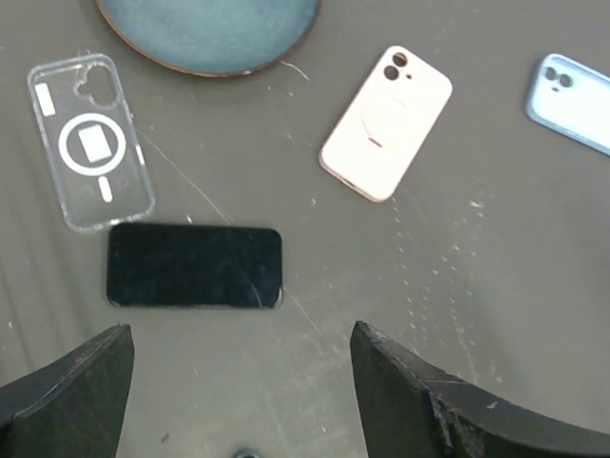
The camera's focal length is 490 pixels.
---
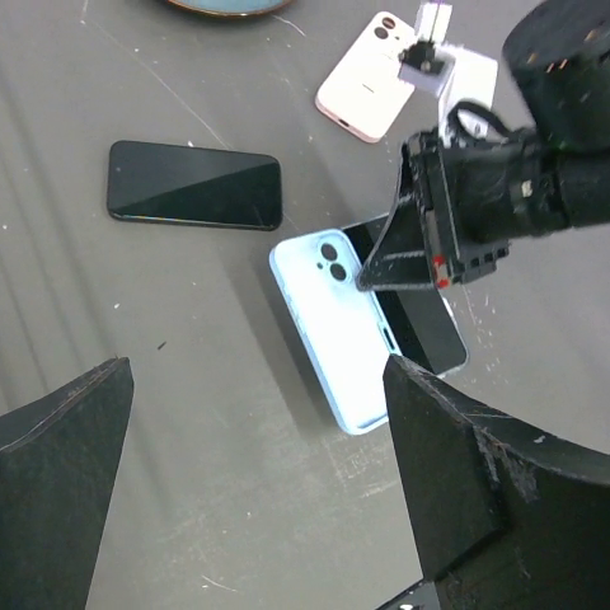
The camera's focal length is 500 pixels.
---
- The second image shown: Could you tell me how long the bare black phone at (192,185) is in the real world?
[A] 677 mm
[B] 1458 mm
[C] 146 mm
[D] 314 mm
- C
